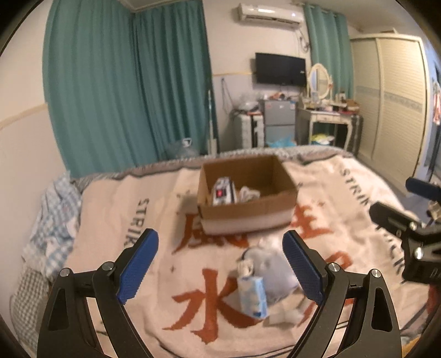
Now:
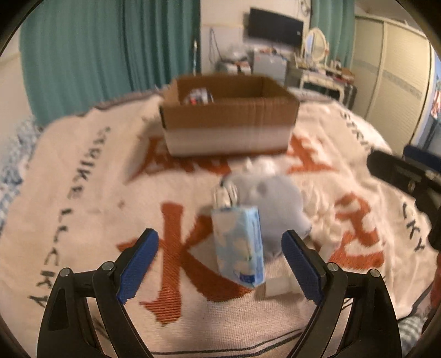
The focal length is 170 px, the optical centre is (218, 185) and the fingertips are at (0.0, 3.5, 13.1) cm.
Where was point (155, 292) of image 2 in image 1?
[201, 324]
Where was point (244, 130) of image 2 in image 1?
[257, 217]
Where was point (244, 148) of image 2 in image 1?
[258, 228]
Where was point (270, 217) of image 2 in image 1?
[271, 280]
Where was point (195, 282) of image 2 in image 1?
[226, 317]
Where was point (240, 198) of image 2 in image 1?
[255, 267]
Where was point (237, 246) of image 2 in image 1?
[251, 298]
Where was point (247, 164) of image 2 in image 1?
[260, 240]
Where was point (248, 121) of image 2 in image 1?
[260, 211]
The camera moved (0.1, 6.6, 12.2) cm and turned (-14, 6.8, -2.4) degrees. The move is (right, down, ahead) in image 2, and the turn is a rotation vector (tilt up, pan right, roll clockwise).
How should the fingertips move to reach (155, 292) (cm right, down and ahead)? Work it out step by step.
Same point in image 1: (201, 324)
Lens distortion: too large to triangulate
Depth by eye ~ 15.3 cm
Right of the camera ~ -7.0 cm
Down from the camera ~ 12.0 cm
Offset = (right, down, depth) - fingertips = (-7.0, 12.0, 15.3) - (0.0, 3.5, 13.1) = (-7.0, 8.5, 2.2) cm
Between the fingers? no
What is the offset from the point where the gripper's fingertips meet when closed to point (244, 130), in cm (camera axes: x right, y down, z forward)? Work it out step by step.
Same point in image 1: (257, 217)
Lens distortion: too large to triangulate
Depth by eye ~ 24.6 cm
Right of the camera ~ 3.9 cm
Down from the camera ~ -8.3 cm
Offset = (right, down, depth) - fingertips = (3.9, -8.3, 24.6) - (0.0, 3.5, 13.1) = (3.9, -11.8, 11.5) cm
Between the fingers? no
